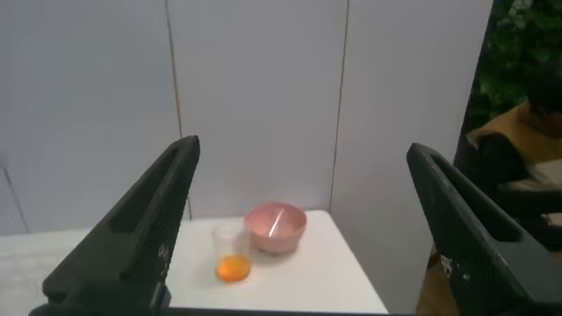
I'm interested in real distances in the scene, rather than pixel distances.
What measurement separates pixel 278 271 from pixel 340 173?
325mm

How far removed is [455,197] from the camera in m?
0.09

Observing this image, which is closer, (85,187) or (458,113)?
(85,187)

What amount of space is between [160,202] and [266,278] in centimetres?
55.1

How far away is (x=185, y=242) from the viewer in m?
0.69

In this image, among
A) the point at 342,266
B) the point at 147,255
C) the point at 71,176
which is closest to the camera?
the point at 147,255

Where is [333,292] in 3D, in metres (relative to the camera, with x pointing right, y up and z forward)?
(0.106, -0.256, 0.552)

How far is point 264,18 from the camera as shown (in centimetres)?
61.2

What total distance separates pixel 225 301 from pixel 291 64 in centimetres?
52.0

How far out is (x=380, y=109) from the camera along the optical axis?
74.2 cm

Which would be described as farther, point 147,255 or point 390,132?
point 390,132

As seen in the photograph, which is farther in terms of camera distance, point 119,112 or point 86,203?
point 86,203

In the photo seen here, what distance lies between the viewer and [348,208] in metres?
0.84

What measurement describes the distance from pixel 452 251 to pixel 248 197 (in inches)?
27.78

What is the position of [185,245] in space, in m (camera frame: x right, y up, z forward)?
(-0.224, -0.202, 0.682)

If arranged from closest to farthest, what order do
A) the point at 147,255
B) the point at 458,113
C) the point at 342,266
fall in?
1. the point at 147,255
2. the point at 342,266
3. the point at 458,113

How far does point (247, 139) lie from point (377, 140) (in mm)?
352

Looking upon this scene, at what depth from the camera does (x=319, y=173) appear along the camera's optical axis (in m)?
0.79

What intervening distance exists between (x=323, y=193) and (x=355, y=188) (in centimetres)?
9.4

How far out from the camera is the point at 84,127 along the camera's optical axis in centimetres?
64.1

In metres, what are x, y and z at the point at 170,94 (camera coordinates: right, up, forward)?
(-0.245, 0.151, 0.644)

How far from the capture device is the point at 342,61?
677 millimetres

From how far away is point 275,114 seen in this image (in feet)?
2.30
